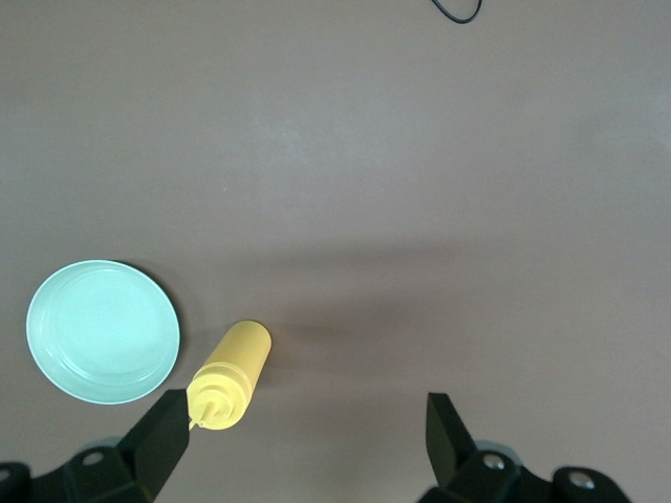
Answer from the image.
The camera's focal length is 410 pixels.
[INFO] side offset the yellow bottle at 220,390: Left: 10.1 cm
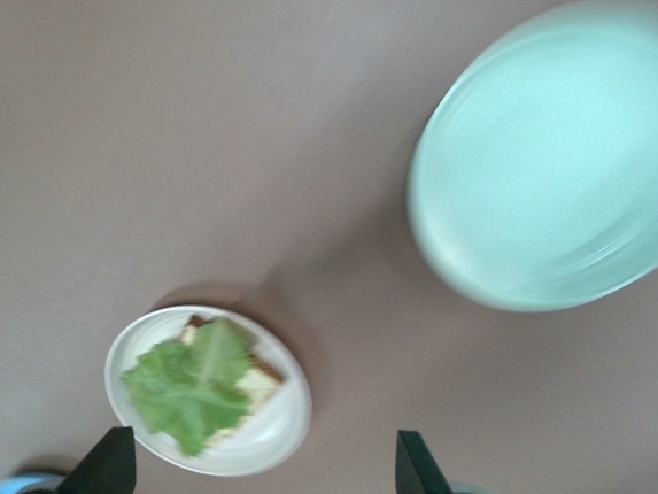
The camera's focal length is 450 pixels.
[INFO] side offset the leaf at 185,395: Left: 9.5 cm
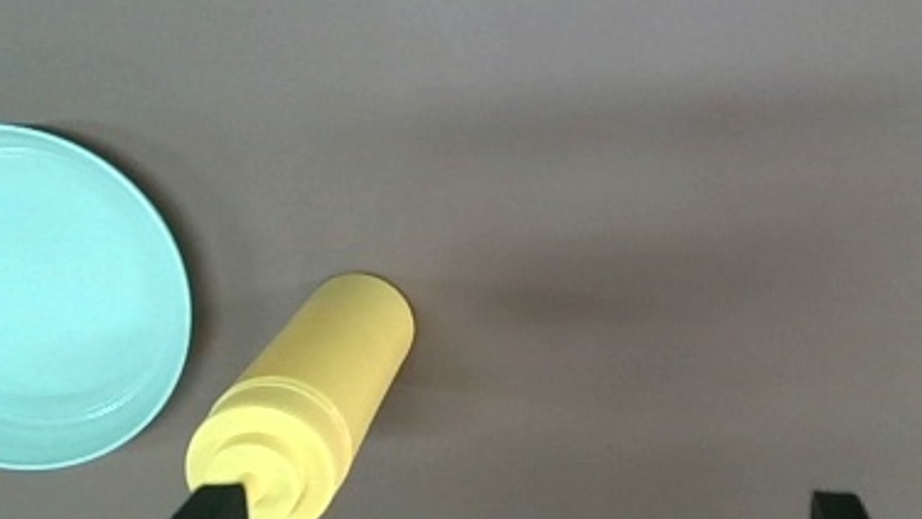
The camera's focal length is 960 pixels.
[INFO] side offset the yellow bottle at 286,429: Left: 11.3 cm
